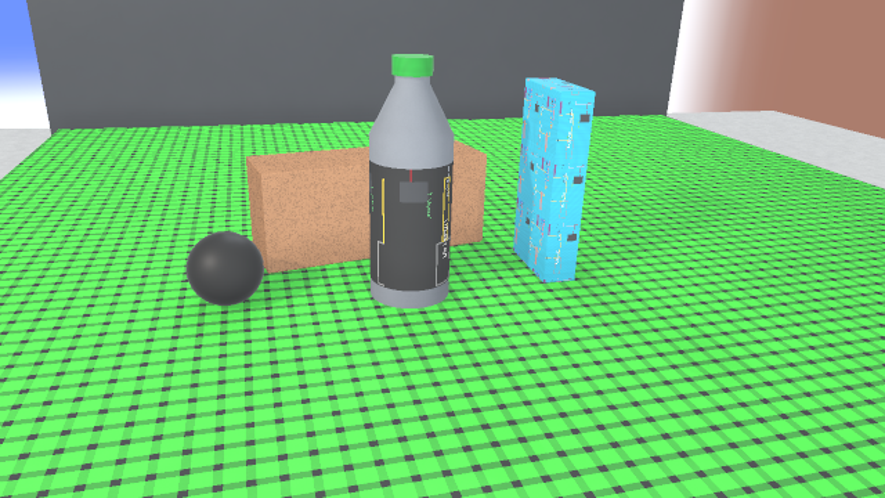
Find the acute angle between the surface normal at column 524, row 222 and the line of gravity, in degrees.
90
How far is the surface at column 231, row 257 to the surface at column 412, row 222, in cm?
13.5
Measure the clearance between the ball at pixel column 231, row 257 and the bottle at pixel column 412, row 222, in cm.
8.2
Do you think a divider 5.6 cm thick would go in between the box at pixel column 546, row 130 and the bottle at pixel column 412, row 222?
yes
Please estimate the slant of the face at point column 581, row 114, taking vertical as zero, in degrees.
0
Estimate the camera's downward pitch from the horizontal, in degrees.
22
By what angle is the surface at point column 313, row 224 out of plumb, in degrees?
0
